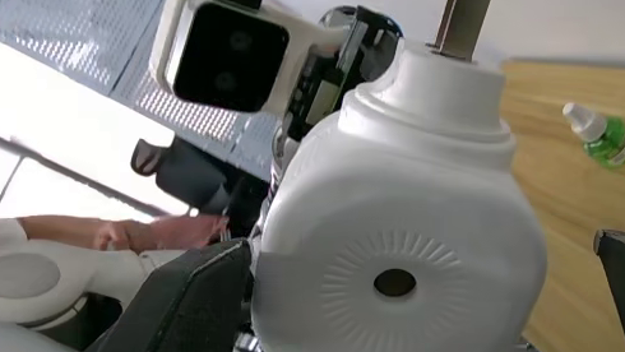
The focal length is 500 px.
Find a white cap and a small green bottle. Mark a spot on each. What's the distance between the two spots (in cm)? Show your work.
White cap: at (589, 124), depth ≈ 50.0 cm
Small green bottle: at (609, 142), depth ≈ 51.0 cm
Difference in the image plane ≈ 3.0 cm
Depth difference = 51.0 − 50.0 = 1.0 cm
Straight-line distance = √(difference in the image plane² + depth difference²) = √(3.0² + 1.0²) = 3.2 cm
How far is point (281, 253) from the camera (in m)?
0.095
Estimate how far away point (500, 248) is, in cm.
9.3
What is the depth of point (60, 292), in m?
0.309
